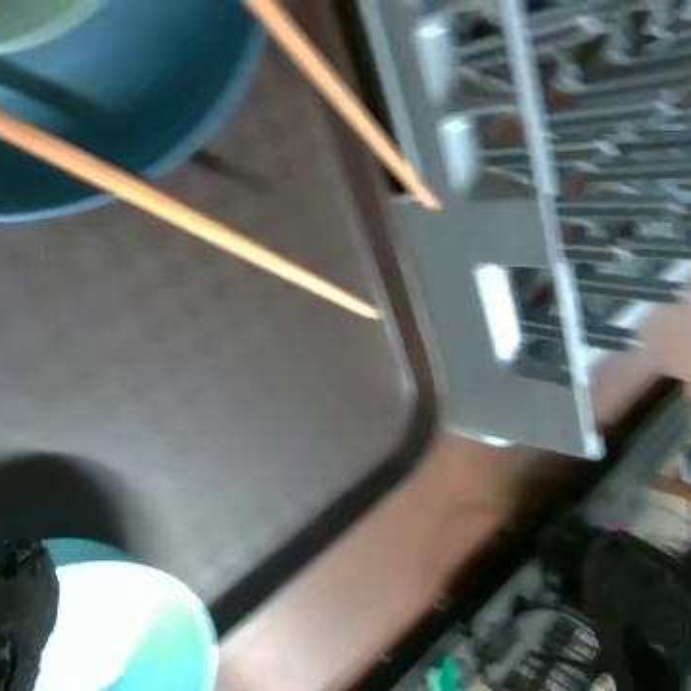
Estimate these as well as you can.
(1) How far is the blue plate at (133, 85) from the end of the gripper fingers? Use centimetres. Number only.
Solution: 19.7
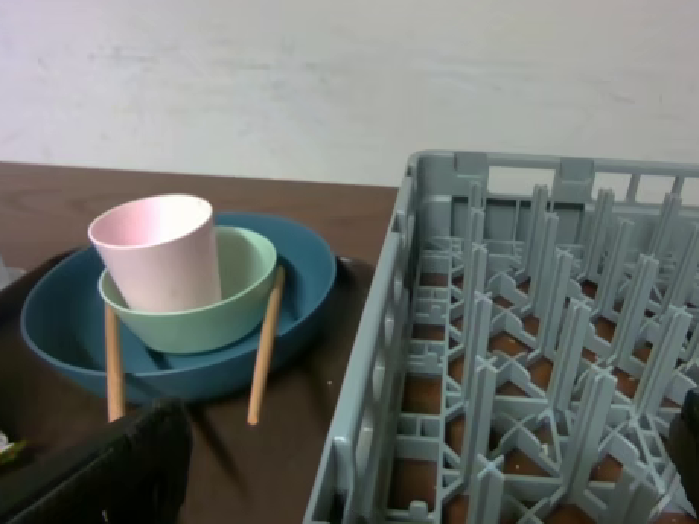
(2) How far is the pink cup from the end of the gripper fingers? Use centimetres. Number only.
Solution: 26.9
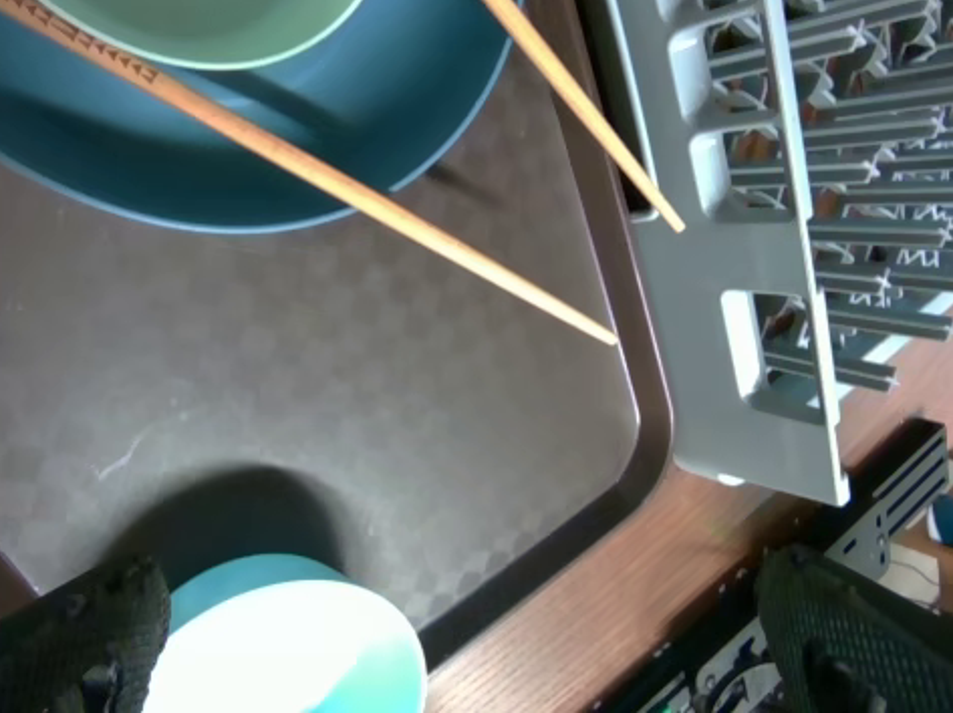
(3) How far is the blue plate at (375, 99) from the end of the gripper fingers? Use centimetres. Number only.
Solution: 19.0
